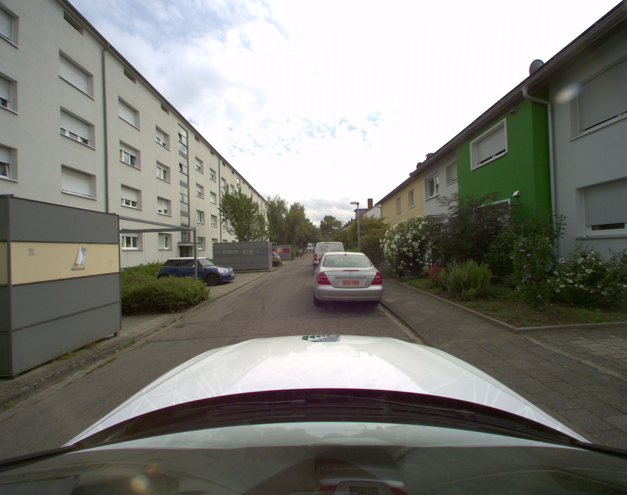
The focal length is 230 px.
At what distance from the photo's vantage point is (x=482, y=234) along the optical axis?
7011 mm

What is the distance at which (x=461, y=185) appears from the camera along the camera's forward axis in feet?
33.4

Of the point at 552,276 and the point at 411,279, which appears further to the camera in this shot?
the point at 411,279

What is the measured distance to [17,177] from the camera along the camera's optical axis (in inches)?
381

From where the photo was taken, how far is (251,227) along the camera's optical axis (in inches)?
930

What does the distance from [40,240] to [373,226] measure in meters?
17.5

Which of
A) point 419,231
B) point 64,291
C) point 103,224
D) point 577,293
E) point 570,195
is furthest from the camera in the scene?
point 419,231

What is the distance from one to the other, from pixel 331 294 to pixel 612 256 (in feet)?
18.4

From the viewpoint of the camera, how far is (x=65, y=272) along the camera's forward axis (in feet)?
11.6

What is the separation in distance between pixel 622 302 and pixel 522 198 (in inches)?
144

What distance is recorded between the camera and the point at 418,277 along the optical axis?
9497mm

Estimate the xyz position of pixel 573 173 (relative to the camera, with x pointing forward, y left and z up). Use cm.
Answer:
(629, -686, 194)

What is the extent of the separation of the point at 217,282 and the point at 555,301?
11927 millimetres

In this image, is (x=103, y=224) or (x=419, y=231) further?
(x=419, y=231)

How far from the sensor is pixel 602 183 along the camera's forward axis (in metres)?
5.82

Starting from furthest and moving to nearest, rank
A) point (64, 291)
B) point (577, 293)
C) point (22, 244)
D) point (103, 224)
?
point (577, 293) → point (103, 224) → point (64, 291) → point (22, 244)

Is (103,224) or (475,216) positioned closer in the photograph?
(103,224)

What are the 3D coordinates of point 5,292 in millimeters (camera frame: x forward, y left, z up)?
(2946, 3920, -571)

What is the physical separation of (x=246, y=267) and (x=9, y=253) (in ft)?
53.6

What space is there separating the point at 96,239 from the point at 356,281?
5033 mm

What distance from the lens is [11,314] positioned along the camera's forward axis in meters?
2.94

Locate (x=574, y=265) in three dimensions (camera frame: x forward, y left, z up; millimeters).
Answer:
(4820, -5280, -384)

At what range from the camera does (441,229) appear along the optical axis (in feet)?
25.3
